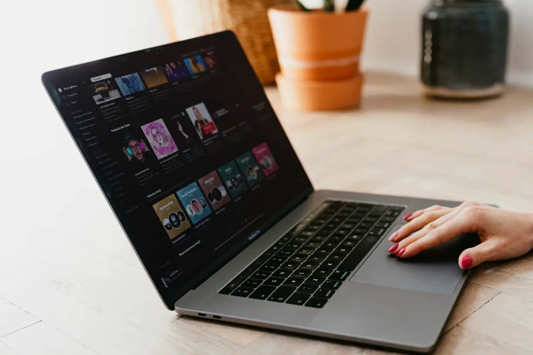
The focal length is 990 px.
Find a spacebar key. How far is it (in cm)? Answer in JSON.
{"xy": [358, 253], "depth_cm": 99.5}
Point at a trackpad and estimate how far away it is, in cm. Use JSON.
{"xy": [416, 267], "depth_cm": 95.9}
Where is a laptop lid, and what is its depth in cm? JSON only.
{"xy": [183, 152], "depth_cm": 102.2}
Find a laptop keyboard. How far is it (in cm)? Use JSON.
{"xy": [315, 255], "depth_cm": 99.5}
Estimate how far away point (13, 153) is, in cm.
158.4
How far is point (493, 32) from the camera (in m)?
1.745
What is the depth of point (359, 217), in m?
1.088
